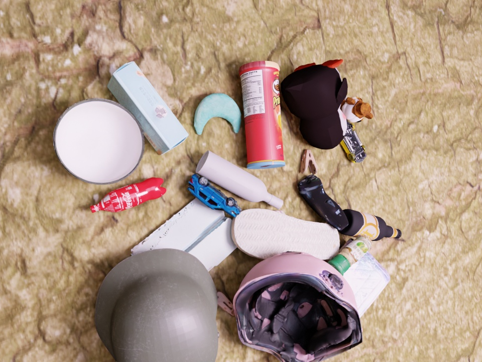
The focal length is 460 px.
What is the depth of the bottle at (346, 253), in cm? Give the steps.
Edge pixels: (367, 237), (335, 269)
Physical size across the view ≈ 9.7 cm
Size in the image = √((367 − 335)² + (269 − 237)²) = 45 px
Depth = focal length × physical size / size in the image = 460 × 9.7 / 45 = 99.2 cm
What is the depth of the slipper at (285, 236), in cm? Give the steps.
Edge pixels: (231, 234), (339, 235)
Physical size across the view ≈ 23.0 cm
Size in the image = √((339 − 231)² + (235 − 234)²) = 108 px
Depth = focal length × physical size / size in the image = 460 × 23.0 / 108 = 98.0 cm
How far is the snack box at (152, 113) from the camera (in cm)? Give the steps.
Edge pixels: (117, 69), (176, 146)
Physical size across the view ≈ 18.5 cm
Size in the image = √((176 − 117)² + (146 − 69)²) = 97 px
Depth = focal length × physical size / size in the image = 460 × 18.5 / 97 = 87.7 cm
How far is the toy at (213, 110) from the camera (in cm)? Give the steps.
Edge pixels: (194, 114), (241, 115)
Physical size across the view ≈ 9.9 cm
Size in the image = √((241 − 194)² + (115 − 114)²) = 47 px
Depth = focal length × physical size / size in the image = 460 × 9.9 / 47 = 96.9 cm
